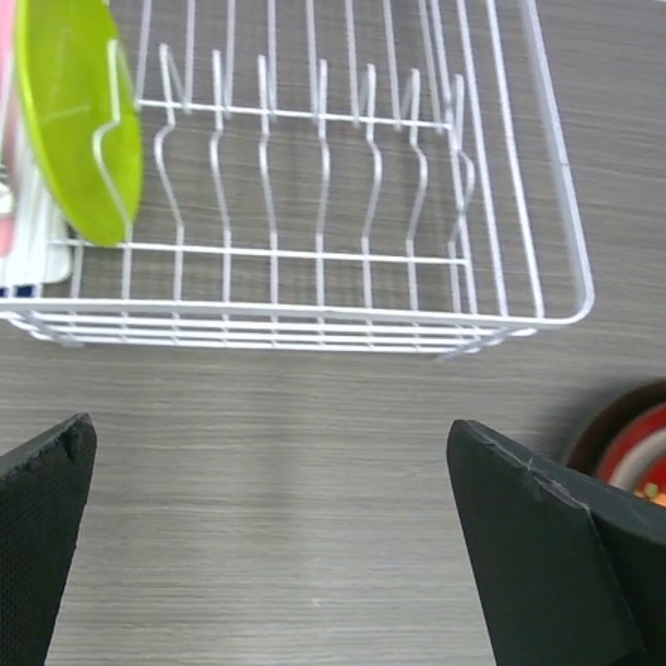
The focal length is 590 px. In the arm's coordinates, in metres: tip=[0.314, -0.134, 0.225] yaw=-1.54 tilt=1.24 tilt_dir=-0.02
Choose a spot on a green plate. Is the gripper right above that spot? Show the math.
Green plate: pixel (65, 36)
Going straight down, the gripper lands at: (225, 519)
Gap right in the picture ≈ -0.098 m
Gap up in the picture ≈ 0.228 m
Picture right, in the arm's axes = (cos(yaw), sin(yaw)) = (cos(-1.54), sin(-1.54)) = (0.031, -1.000)
Picture up, in the arm's axes = (-sin(yaw), cos(yaw)) = (1.000, 0.031)
Move = gap right * picture right + gap up * picture up = -0.098 * (0.031, -1.000) + 0.228 * (1.000, 0.031) = (0.225, 0.105) m
New position = tip + move = (0.314, -0.134) + (0.225, 0.105) = (0.539, -0.029) m
Length of the move = sqrt(0.225^2 + 0.105^2) = 0.248 m
Lined up (within 0.02 m)? 0.248 >= 0.02, so no
